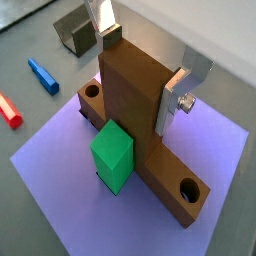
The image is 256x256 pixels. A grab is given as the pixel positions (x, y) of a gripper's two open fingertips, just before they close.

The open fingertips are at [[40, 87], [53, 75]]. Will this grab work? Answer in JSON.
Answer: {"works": true}

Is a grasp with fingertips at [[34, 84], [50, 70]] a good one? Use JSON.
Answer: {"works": true}

